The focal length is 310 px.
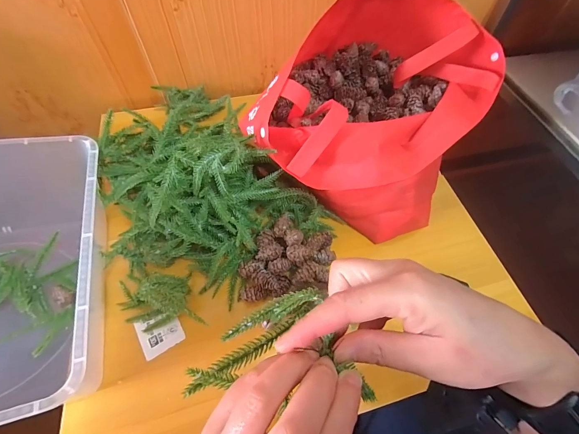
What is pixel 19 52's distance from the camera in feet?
1.74

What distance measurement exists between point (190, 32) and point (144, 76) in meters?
0.13

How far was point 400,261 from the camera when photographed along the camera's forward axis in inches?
7.28

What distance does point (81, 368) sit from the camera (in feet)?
0.87

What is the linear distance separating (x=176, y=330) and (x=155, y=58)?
1.569ft

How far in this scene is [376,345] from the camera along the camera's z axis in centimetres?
16.9

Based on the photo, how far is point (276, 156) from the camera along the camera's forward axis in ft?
1.39

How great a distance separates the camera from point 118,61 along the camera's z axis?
564mm

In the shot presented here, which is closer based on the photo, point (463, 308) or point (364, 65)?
point (463, 308)

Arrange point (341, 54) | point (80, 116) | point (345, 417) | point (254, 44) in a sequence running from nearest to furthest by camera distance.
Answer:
point (345, 417) < point (341, 54) < point (254, 44) < point (80, 116)

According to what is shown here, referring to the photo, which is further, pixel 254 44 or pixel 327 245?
pixel 254 44

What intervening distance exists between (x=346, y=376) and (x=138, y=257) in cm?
35.8

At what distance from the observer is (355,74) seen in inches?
19.97

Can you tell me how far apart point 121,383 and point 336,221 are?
0.34 m

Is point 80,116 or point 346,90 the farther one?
point 80,116

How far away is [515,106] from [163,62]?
726mm

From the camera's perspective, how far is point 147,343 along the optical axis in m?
0.40

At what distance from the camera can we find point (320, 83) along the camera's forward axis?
50.6cm

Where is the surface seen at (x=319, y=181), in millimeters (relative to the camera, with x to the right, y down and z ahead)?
(41, -47, 397)

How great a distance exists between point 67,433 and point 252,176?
1.137 ft

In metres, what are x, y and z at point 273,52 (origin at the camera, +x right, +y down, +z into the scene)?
(-0.031, -0.326, 0.595)

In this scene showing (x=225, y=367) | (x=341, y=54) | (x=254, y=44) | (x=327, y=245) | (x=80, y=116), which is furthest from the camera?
(x=80, y=116)

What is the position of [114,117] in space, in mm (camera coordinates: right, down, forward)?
(-263, -152, 473)
